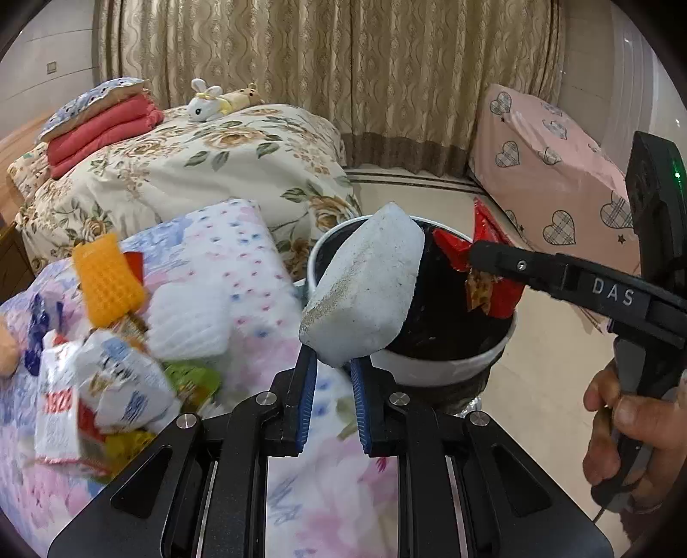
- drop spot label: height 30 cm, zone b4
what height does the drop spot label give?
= 30 cm
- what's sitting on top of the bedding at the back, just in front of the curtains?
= a stuffed toy with a white head
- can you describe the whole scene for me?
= it's a bedroom with flowery bedding, patterned curtains and a pale floor. a black gripper is holding a white chunk in front of a bin with a black liner, and a second gripper on the right has something red. a pile of wrappers and packaging sits on the left.
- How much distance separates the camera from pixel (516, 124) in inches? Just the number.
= 41.6
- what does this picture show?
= two black grippers holding bits of rubbish by a lined bin in a bedroom, with more packaging piled on a flowered cover.
